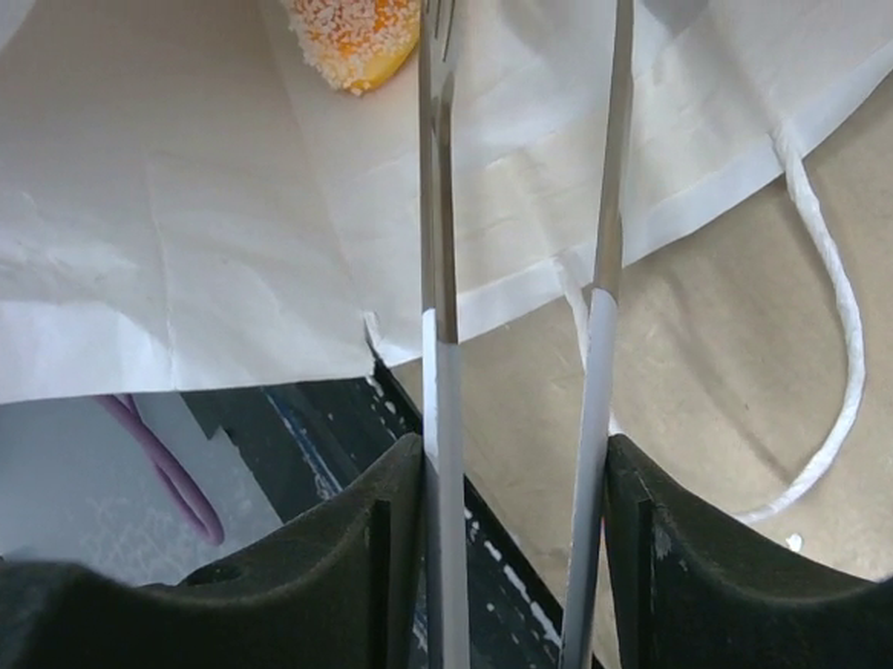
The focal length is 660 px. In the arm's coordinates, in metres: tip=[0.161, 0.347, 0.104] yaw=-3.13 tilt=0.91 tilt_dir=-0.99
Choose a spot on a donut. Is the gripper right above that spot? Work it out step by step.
Donut: at (359, 34)
Where the gripper would land: (674, 385)
Error right in the picture ≈ -0.123 m
Error up in the picture ≈ 0.128 m
Picture right, in the arm's axes = (cos(yaw), sin(yaw)) = (cos(-3.13), sin(-3.13)) = (-1.000, -0.012)
Picture up, in the arm's axes = (-sin(yaw), cos(yaw)) = (0.012, -1.000)
Move = error right × picture right + error up × picture up = -0.123 × (-1.000, -0.012) + 0.128 × (0.012, -1.000) = (0.125, -0.127) m
New position = tip + move = (0.161, 0.347) + (0.125, -0.127) = (0.286, 0.220) m
Distance to move = √(0.125² + (-0.127)²) = 0.178 m
Lined up (within 0.02 m)? 0.178 ≥ 0.02, so no
